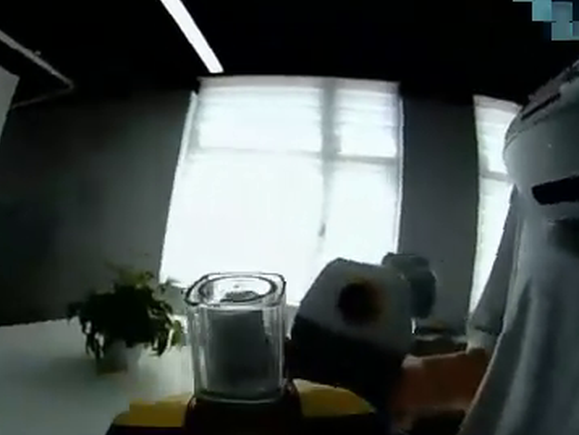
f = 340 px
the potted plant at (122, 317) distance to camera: 0.95m.
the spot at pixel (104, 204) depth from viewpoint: 2.62m.
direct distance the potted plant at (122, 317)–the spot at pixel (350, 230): 1.84m.
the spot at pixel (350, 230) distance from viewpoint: 2.50m.
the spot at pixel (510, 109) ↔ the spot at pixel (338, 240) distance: 1.94m.
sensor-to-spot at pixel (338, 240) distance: 2.50m.
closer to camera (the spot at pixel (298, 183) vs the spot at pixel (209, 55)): The spot at pixel (209, 55).
